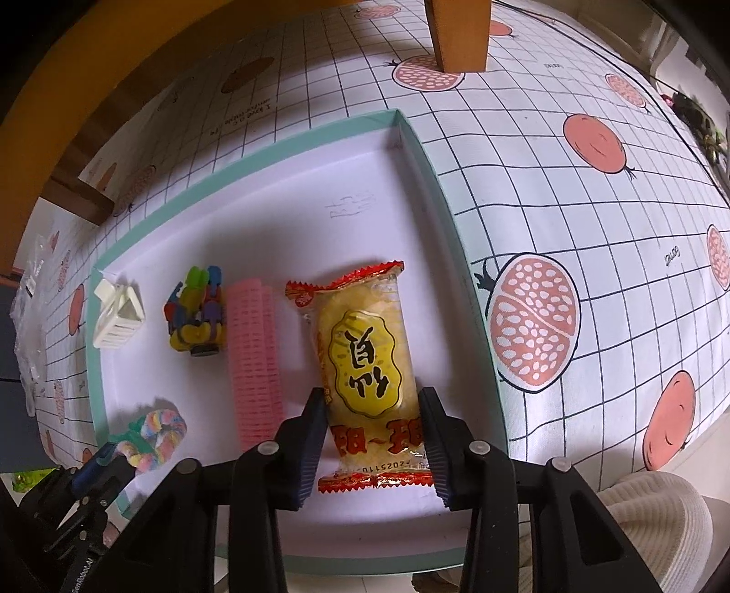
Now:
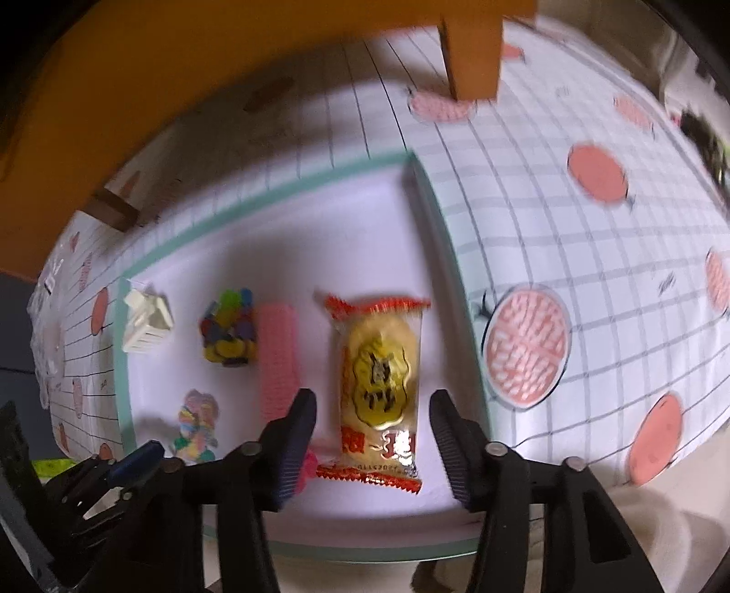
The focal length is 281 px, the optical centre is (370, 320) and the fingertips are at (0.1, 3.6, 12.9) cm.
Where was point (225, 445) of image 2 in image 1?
[199, 447]
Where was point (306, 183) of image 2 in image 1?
[282, 147]
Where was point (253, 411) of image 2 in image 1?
[226, 405]
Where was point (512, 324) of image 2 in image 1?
[517, 295]
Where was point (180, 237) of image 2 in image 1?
[150, 220]
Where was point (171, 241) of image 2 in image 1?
[141, 224]
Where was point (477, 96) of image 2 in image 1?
[466, 68]
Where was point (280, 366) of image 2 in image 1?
[252, 350]
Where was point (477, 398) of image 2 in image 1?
[486, 379]
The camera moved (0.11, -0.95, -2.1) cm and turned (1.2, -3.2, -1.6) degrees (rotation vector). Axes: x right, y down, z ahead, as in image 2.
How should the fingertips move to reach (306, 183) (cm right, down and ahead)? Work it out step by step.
In image 1: (282, 147)
Lens distortion: too large to triangulate
Estimated depth: about 16.2 cm
Right of the camera: about -4.1 cm
Down from the camera: about -8.8 cm
Offset = (right, down, depth) - fingertips = (-4.1, -8.8, 16.2) - (0.1, 3.6, 12.9) = (-4.2, -12.4, 3.3) cm
Would the fingertips close on that exact spot? no
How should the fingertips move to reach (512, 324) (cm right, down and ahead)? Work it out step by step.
In image 1: (517, 295)
Lens distortion: large, but it has little effect on this depth
Without the rotation = (517, 295) rotated by (-1.2, 3.2, 1.6) degrees = (538, 305)
Shift in x = 538 - 512 = 26 px
Pixels from centre = 538 - 370 = 168 px
Depth = (focal length * move right - pixels from centre * move ahead) / shift = (281 * 0.11 - 168 * (-2.1)) / 26 = (30.91 - (-352.8)) / 26 = 383.71 / 26 = 14.8 cm
Right of the camera: about 8.3 cm
Down from the camera: about 0.2 cm
Offset = (right, down, depth) - fingertips = (8.3, 0.2, 14.8) - (0.1, 3.6, 12.9) = (8.2, -3.4, 1.9) cm
Would the fingertips close on that exact spot? no
